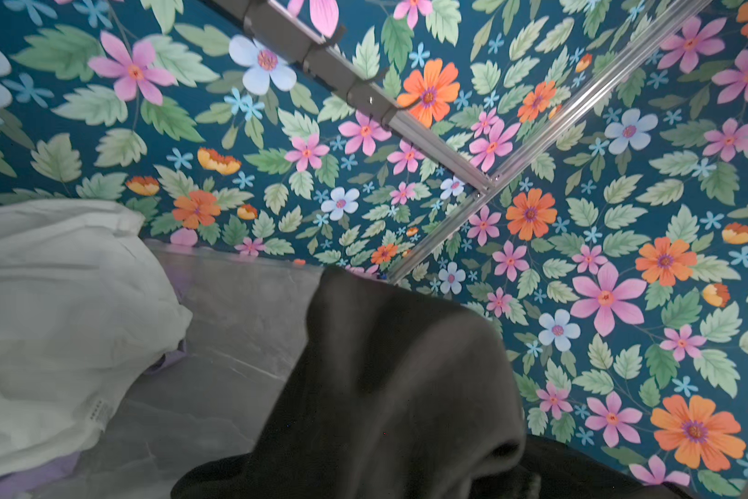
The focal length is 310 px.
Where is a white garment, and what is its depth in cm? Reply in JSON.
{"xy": [75, 314], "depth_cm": 35.9}
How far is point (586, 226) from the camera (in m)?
0.679
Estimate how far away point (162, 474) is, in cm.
37.9
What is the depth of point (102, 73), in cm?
35.1
